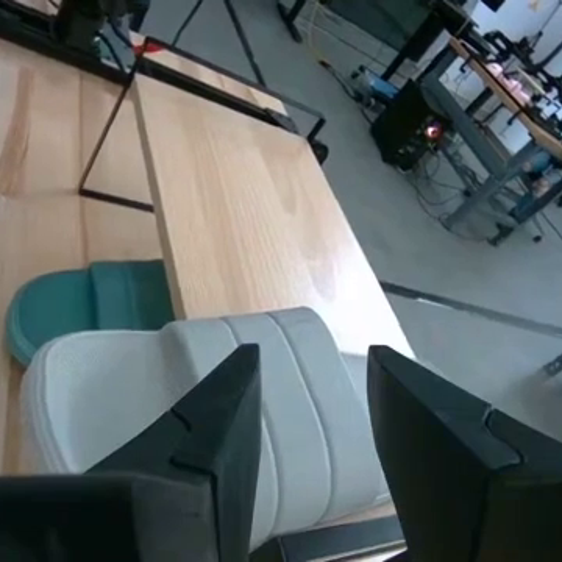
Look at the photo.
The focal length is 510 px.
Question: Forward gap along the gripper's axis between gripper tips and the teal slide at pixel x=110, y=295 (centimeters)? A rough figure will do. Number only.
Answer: 27

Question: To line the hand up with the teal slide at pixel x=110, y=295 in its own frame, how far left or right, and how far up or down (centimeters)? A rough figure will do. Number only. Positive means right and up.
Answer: (-14, -10)

